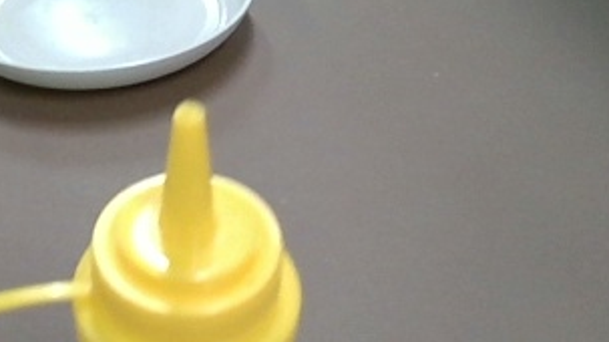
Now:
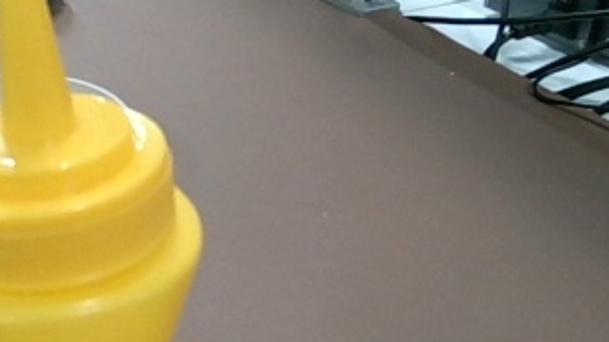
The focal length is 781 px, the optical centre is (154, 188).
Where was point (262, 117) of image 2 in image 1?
out of view
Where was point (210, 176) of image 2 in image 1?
[323, 28]
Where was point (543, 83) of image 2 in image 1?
out of view
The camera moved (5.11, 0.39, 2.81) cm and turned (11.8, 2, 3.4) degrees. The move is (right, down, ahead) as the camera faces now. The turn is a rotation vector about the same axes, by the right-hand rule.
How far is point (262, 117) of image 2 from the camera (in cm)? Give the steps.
Same point in image 1: out of view, so can't triangulate
Depth by eye ≈ 53.4 cm
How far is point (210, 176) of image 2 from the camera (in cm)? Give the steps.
Same point in image 1: (323, 28)
Lens distortion: small
With the camera's turn undone = (323, 28) rotated by (-11.8, -2, -3.4) degrees = (287, 183)
Parallax in x = 287 − 210 = 77 px
Pixels from centre = 287 − 154 = 133 px
Depth = (focal length × move right − pixels from centre × move ahead) ÷ parallax = (781 × 5.11 − 133 × 2.81) ÷ 77 = (3990.91 − 373.73) ÷ 77 = 3617.18 ÷ 77 = 47.0 cm
